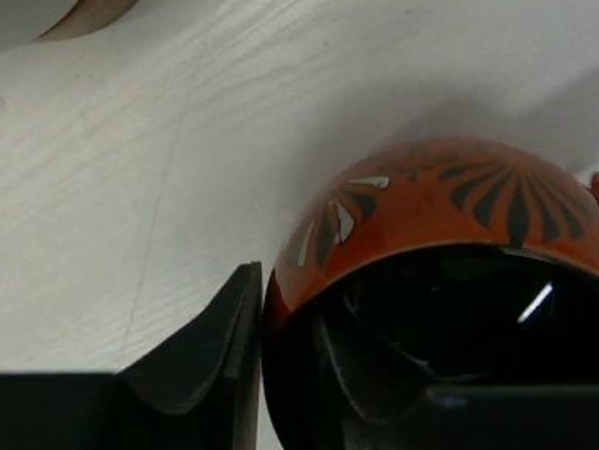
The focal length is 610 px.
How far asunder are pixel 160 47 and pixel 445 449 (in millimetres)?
146

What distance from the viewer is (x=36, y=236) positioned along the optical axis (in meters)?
0.181

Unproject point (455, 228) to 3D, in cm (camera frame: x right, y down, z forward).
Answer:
(2.6, 0.1, 10.3)

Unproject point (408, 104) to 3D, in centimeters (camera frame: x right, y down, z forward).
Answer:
(2.9, -3.2, 15.9)

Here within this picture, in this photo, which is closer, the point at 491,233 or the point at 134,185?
the point at 491,233

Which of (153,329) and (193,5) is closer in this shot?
(193,5)

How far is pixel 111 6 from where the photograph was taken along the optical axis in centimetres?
14.2

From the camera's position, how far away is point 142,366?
0.089 m

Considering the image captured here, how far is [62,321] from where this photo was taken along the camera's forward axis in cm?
18.9

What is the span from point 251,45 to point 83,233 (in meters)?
0.075

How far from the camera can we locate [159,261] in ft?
0.589

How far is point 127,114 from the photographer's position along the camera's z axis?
0.167 meters

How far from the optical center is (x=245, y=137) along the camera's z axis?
166mm

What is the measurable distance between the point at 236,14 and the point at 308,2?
0.063ft

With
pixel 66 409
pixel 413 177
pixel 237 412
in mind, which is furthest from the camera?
pixel 413 177

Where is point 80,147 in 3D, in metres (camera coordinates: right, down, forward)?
(-0.063, -0.022, 0.171)

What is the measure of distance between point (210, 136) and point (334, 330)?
0.270ft

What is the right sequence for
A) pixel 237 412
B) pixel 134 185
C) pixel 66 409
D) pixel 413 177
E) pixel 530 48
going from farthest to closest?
pixel 134 185 → pixel 530 48 → pixel 413 177 → pixel 237 412 → pixel 66 409

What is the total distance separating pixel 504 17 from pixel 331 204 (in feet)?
0.230

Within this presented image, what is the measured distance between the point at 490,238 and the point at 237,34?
0.091m

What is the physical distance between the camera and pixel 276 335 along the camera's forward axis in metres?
0.115

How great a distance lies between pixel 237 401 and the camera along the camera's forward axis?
87 millimetres

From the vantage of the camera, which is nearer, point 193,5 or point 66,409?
point 66,409
